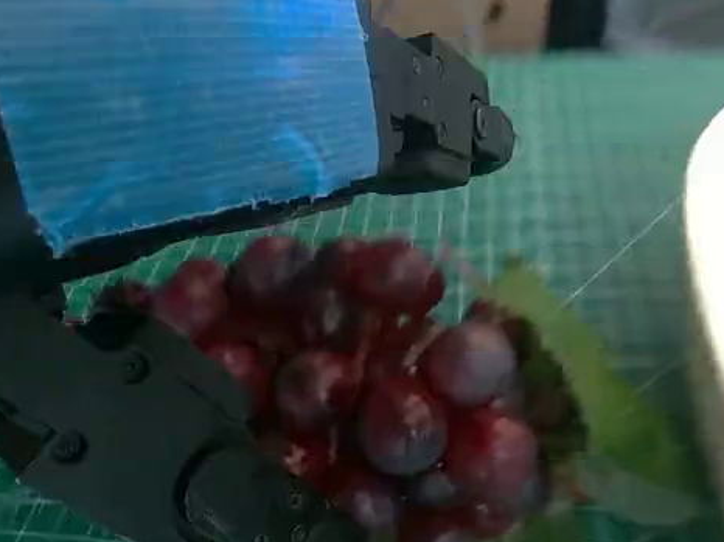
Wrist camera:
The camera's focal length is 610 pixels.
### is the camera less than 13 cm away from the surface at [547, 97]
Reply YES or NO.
NO

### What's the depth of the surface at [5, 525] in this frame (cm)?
Approximately 17.4 cm.

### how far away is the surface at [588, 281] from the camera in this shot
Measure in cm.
The surface at [588, 281] sits about 22.1 cm away.

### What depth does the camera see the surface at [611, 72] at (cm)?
It's about 34.2 cm away.

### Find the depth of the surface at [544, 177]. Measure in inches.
Roughly 10.8 in.

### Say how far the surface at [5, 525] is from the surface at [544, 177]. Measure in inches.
It comes to 9.4 in.

